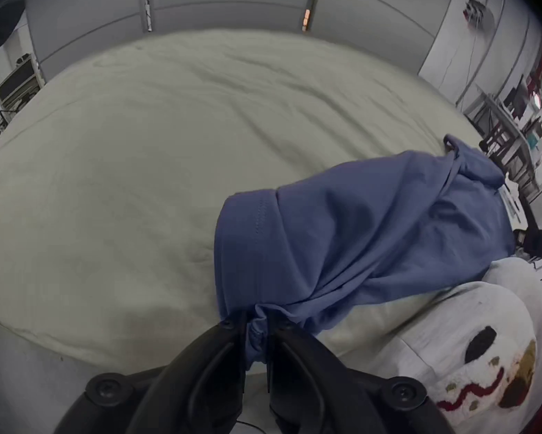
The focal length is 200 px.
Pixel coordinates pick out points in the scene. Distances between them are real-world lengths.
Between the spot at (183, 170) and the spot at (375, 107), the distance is 31cm.
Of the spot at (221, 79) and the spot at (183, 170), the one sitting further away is the spot at (221, 79).
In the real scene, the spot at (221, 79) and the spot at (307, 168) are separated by 19cm, point to point.
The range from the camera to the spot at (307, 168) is 17cm.
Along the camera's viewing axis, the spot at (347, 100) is 25cm out.
